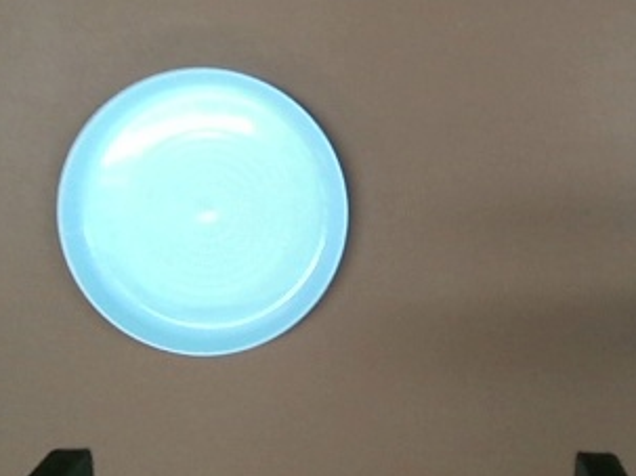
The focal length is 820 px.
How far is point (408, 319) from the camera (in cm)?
55.0
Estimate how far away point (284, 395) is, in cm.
54.8
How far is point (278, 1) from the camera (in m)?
0.54
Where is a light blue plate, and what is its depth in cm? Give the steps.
Position in the image: (202, 208)
Edge pixels: (59, 212), (347, 212)
Apparent size = 347 - 59 = 288 px
Real size ≈ 18.4 cm
Distance from the camera = focal length * real size / apparent size = 820 * 18.4 / 288 = 52.4 cm
